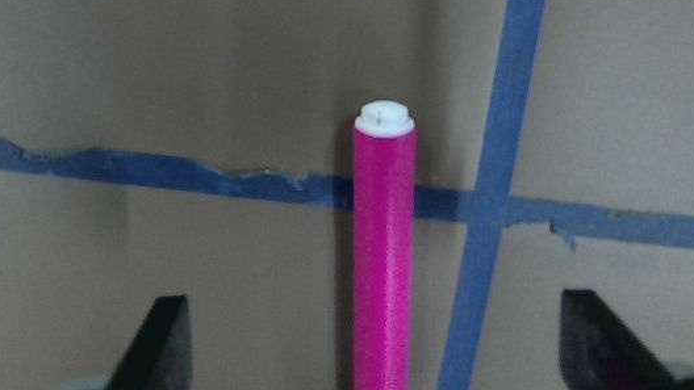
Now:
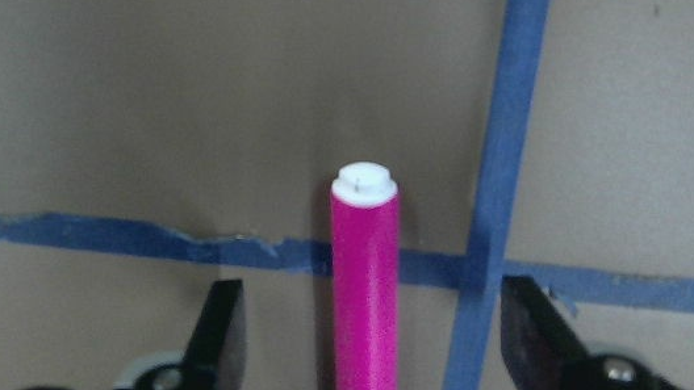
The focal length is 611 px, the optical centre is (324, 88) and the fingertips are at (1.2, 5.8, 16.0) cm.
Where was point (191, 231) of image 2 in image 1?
[223, 166]
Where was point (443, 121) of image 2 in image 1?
[455, 63]
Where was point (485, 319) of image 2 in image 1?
[492, 253]
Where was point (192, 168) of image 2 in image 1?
[226, 107]
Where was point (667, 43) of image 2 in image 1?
out of view
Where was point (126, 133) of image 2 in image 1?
[166, 73]
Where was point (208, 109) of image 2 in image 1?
[241, 51]
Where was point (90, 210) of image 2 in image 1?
[131, 146]
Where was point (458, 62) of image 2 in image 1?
[469, 7]
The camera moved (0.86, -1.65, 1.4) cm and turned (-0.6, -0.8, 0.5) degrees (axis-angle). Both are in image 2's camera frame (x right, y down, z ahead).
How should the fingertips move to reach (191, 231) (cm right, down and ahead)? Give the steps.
In image 1: (223, 166)
Lens distortion: small
Corrected for the turn = (223, 166) rotated by (0.6, 0.8, -0.5) degrees = (233, 160)
Disparity in y = 160 - 231 = -71 px
Pixels from centre = 160 - 88 = 72 px
Depth = (focal length * move down - pixels from centre * move ahead) / disparity = (611 * (-1.65) - 72 * 1.4) / (-71) = (-1008.15 - 100.8) / (-71) = -1108.95 / (-71) = 15.6 cm
Right of the camera = (x - centre x) * depth / focal length = (191 - 324) * 15.6 / 611 = -3.4 cm
Down from the camera = (y - centre y) * depth / focal length = (231 - 88) * 15.6 / 611 = 3.7 cm
From the fingertips = (right, down, depth) - fingertips = (-3.4, 3.7, 15.6) - (1.2, 5.8, 16.0) = (-4.6, -2.1, -0.4) cm
If I closed now, would that point be between the fingertips? no
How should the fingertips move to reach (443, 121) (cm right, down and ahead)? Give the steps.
In image 1: (455, 63)
Lens distortion: small
Corrected for the turn = (455, 63) rotated by (0.6, 0.8, -0.5) degrees = (464, 55)
Disparity in y = 55 - 121 = -66 px
Pixels from centre = 55 - 88 = -33 px
Depth = (focal length * move down - pixels from centre * move ahead) / disparity = (611 * (-1.65) - (-33) * 1.4) / (-66) = (-1008.15 - (-46.2)) / (-66) = -961.95 / (-66) = 14.6 cm
Right of the camera = (x - centre x) * depth / focal length = (443 - 324) * 14.6 / 611 = 2.8 cm
Down from the camera = (y - centre y) * depth / focal length = (121 - 88) * 14.6 / 611 = 0.8 cm
From the fingertips = (right, down, depth) - fingertips = (2.8, 0.8, 14.6) - (1.2, 5.8, 16.0) = (1.6, -5.0, -1.4) cm
If I closed now, would that point be between the fingertips? no
